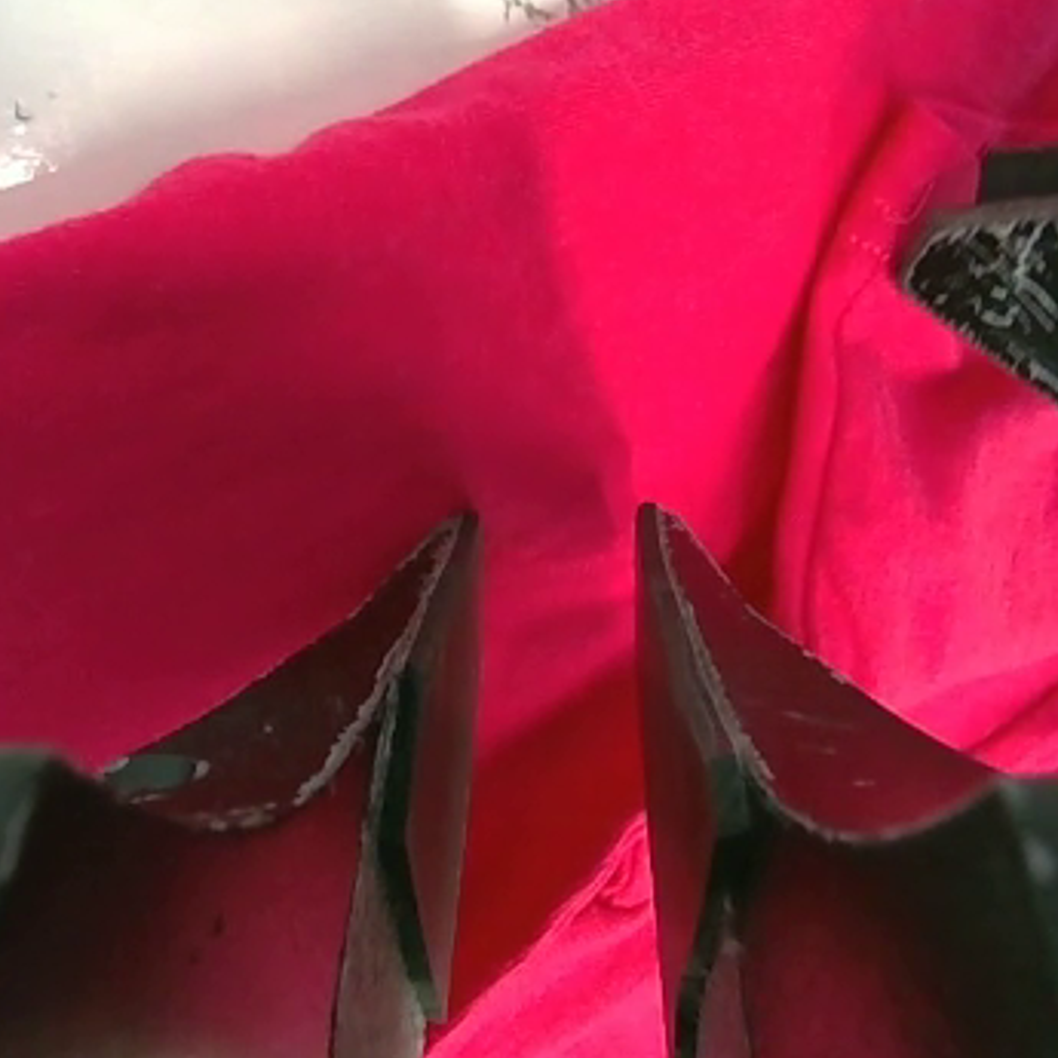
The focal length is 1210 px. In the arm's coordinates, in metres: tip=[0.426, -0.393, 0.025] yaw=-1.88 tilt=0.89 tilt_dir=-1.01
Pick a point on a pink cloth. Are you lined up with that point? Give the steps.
Pink cloth: at (38, 489)
Spot straight below the gripper: (546, 533)
Gap right in the picture ≈ -0.059 m
Gap up in the picture ≈ 0.018 m
Picture right, in the arm's axes = (cos(yaw), sin(yaw)) = (cos(-1.88), sin(-1.88)) = (-0.304, -0.953)
Picture up, in the arm's axes = (-sin(yaw), cos(yaw)) = (0.953, -0.304)
Move = gap right * picture right + gap up * picture up = -0.059 * (-0.304, -0.953) + 0.018 * (0.953, -0.304) = (0.035, 0.051) m
Goal = tip + move = (0.426, -0.393) + (0.035, 0.051) = (0.461, -0.342) m
Length of the move = sqrt(0.035^2 + 0.051^2) = 0.062 m
Lined up (within 0.02 m)? 0.062 >= 0.02, so no
